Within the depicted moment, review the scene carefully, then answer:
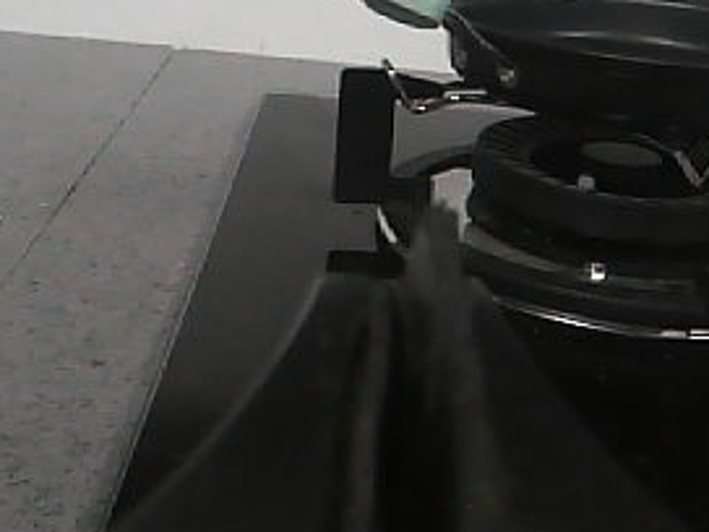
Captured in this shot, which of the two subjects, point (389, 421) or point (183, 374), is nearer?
point (389, 421)

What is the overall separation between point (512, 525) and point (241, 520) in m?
0.02

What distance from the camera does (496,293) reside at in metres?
0.42

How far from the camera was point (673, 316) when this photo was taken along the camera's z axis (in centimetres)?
40.6

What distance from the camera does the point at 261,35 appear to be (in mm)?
735

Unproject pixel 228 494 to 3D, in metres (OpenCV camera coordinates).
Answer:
(-0.008, 0.014, 0.081)

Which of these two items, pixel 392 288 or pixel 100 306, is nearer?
pixel 392 288

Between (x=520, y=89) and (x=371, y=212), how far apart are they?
0.357ft

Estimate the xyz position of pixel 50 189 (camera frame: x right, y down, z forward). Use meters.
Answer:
(-0.118, -0.030, 0.505)

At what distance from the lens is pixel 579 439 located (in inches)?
3.61

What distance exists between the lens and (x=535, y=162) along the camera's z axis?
44.5cm

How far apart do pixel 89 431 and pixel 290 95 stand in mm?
337

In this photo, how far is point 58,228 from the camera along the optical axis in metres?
0.47

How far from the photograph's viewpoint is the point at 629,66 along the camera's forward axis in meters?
0.38

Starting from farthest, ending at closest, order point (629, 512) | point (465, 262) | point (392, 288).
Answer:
1. point (465, 262)
2. point (392, 288)
3. point (629, 512)

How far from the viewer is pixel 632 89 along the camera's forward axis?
1.264ft

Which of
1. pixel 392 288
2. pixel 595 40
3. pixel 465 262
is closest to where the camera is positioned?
pixel 392 288

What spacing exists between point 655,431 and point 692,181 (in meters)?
0.09

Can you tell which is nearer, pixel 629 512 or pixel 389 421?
pixel 629 512

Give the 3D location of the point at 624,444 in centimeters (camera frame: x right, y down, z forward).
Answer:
(7.2, 4.7, 34.8)

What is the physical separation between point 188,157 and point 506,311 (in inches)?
7.57

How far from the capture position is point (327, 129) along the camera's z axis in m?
0.60
